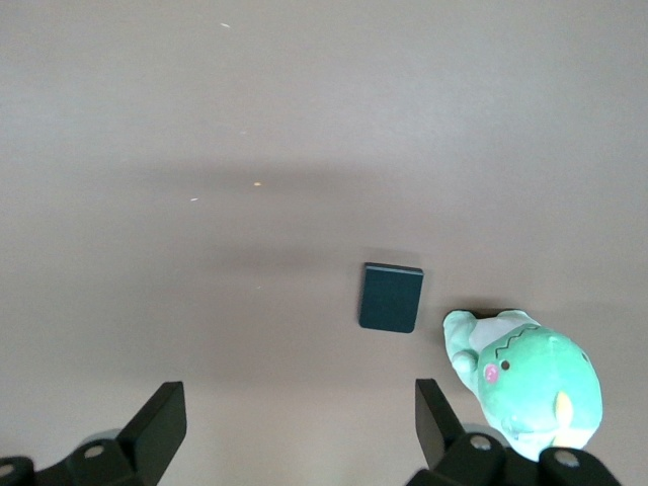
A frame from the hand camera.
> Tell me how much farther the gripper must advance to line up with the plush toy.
Around 16.0cm to go.
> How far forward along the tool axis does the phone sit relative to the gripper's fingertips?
Looks like 32.1cm.
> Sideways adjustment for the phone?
9.6cm to the right.
